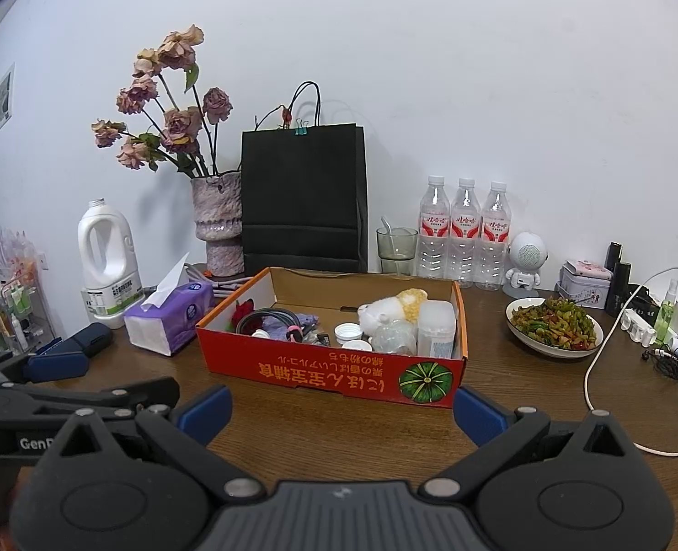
1. Guess how far the spot at pixel (305, 127) is from the lens. I need it in cm.
62.5
2. Where along the depth axis is the spot at pixel (503, 337), counting from the camera (cm)?
49.6
3. What depth would a depth sensor at the camera report for the spot at pixel (488, 307) (cm)?
59.7
4. Tell me: the spot at pixel (248, 72) or the spot at pixel (84, 164), which is nearer the camera?
spot at pixel (248, 72)
5. What's the distance to the spot at pixel (321, 514) from the camera position (cm)?
4.6
